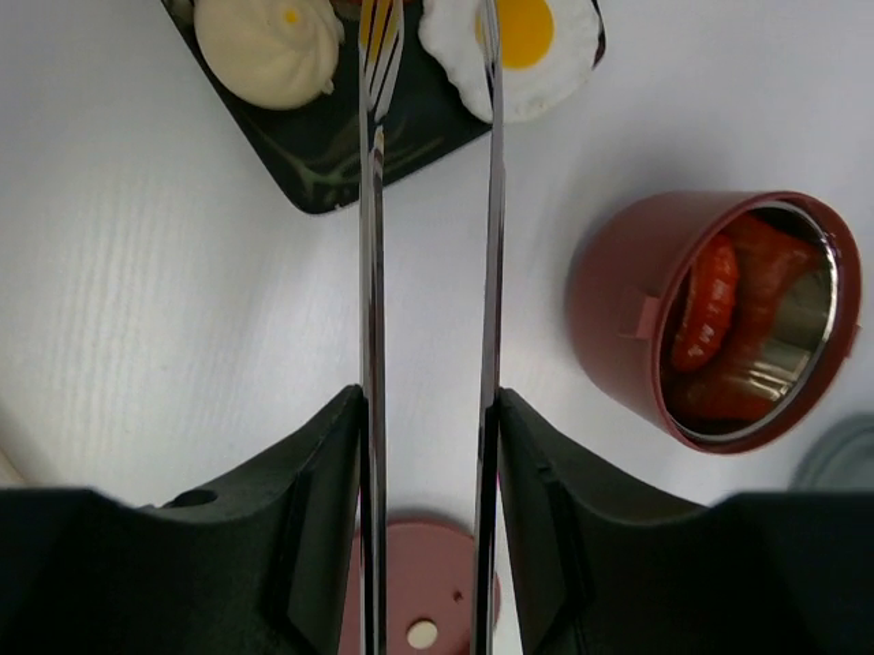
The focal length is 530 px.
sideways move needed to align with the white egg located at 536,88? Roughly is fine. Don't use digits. right: five centimetres
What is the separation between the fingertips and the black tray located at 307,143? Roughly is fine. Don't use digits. seventeen centimetres
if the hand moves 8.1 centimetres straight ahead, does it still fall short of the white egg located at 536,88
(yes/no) yes
